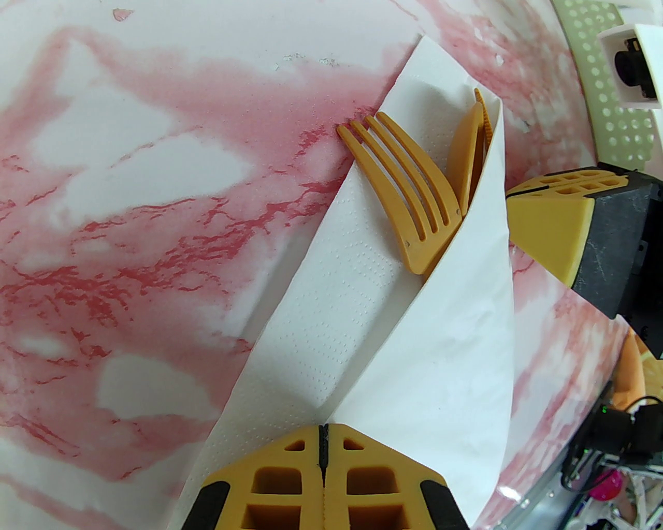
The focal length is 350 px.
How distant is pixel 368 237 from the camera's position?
99mm

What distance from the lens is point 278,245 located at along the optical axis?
86 mm

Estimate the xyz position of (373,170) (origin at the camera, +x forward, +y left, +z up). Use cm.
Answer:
(9.1, -1.4, 2.6)

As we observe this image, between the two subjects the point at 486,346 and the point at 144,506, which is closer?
the point at 144,506

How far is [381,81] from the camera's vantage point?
0.10m

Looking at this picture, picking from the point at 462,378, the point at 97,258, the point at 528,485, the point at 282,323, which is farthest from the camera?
the point at 528,485

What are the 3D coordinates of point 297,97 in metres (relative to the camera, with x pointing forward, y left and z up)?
(0.085, 0.007, 0.045)

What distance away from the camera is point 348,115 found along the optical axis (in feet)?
0.31

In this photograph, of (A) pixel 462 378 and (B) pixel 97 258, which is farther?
(A) pixel 462 378

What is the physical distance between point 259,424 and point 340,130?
3.26 inches

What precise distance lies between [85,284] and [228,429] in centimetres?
5.1

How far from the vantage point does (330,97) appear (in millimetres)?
90

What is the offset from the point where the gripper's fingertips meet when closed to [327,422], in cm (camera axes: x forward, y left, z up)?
(0.4, -0.7, 0.0)

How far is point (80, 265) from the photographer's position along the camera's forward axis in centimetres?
6.1

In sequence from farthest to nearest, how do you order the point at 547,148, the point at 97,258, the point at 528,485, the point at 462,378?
the point at 528,485 → the point at 547,148 → the point at 462,378 → the point at 97,258

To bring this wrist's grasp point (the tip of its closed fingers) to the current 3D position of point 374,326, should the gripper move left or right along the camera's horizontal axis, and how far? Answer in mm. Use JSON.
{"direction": "right", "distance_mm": 21}

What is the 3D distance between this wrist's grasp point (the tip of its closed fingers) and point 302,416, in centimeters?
0.3

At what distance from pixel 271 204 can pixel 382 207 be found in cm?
3.5

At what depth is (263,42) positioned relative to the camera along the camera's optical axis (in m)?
0.08

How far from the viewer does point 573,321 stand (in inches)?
8.16

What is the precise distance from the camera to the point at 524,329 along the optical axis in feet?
0.52

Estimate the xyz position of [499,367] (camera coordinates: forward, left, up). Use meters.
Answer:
(0.126, -0.073, -0.042)

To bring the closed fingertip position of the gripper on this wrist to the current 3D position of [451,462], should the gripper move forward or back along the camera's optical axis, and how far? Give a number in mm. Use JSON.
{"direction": "forward", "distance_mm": 31}

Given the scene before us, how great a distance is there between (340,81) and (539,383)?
205 mm

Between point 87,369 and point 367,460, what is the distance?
0.07 m

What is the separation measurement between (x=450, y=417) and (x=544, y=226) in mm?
80

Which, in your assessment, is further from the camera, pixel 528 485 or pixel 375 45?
pixel 528 485
